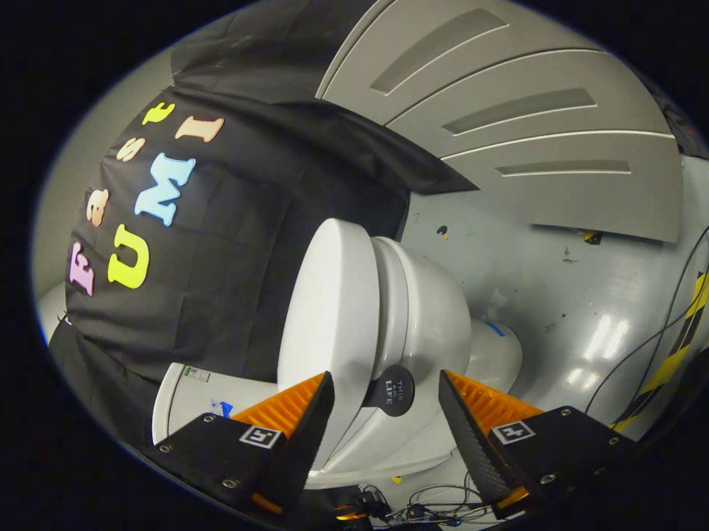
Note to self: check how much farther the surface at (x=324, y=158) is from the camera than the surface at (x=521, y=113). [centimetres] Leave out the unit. 79.1
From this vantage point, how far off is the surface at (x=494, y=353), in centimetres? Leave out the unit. 29.7
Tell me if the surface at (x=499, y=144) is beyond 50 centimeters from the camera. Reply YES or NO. NO
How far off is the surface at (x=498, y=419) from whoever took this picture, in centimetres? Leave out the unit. 6.8
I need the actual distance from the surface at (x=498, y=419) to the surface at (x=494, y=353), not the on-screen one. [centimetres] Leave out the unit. 28.5
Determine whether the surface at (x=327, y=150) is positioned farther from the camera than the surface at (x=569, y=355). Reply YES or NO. YES
